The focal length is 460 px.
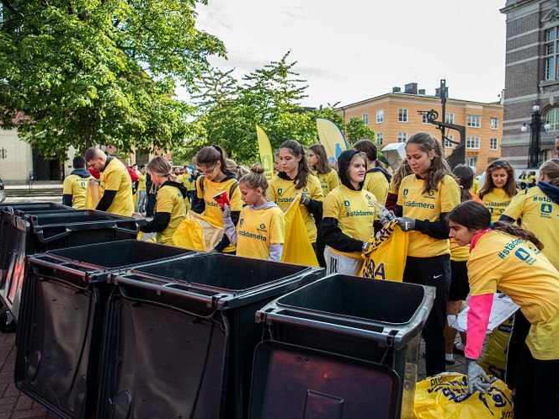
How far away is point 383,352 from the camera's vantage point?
1868 mm

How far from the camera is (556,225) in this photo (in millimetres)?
3840

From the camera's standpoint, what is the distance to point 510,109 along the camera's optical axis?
117 feet

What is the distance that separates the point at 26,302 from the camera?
3.22 m

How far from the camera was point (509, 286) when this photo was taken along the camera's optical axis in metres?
2.71

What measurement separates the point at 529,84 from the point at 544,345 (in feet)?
123

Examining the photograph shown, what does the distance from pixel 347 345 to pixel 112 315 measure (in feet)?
4.74

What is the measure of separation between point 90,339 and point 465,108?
2767 inches

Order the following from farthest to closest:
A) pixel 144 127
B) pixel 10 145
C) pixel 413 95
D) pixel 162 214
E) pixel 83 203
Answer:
pixel 413 95 → pixel 10 145 → pixel 144 127 → pixel 83 203 → pixel 162 214

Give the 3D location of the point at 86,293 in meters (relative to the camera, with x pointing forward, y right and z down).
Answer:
(2.84, -1.20, 0.52)

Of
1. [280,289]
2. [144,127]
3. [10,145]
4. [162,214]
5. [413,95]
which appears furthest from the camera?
[413,95]

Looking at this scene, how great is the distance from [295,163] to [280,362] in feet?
9.78

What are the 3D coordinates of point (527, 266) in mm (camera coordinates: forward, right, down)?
(2665, 1422, 326)

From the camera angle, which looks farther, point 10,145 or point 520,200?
point 10,145

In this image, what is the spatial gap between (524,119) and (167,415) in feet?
125

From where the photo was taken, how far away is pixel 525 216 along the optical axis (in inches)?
157

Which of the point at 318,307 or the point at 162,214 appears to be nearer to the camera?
the point at 318,307

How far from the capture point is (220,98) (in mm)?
23028

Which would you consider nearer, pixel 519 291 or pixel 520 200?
pixel 519 291

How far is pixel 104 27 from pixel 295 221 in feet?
42.7

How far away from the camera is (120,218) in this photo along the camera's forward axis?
15.7ft

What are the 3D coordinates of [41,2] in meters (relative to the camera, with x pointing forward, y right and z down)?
(14.85, -7.76, -6.77)

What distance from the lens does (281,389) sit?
79.1 inches
